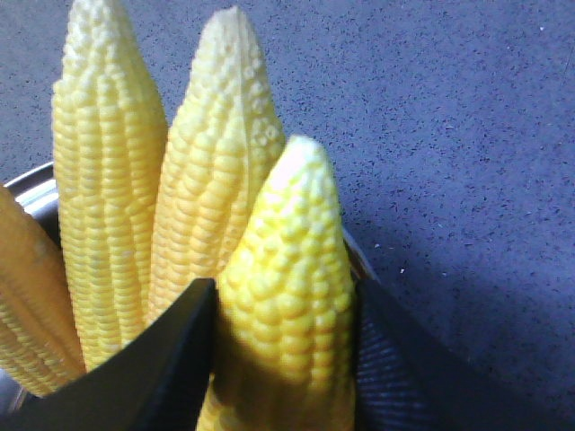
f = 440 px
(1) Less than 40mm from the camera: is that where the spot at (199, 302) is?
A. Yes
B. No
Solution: B
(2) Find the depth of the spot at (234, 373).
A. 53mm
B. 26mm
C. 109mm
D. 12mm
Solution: C
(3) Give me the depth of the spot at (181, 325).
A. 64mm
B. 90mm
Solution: B
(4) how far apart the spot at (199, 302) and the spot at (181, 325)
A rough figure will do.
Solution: 11mm.
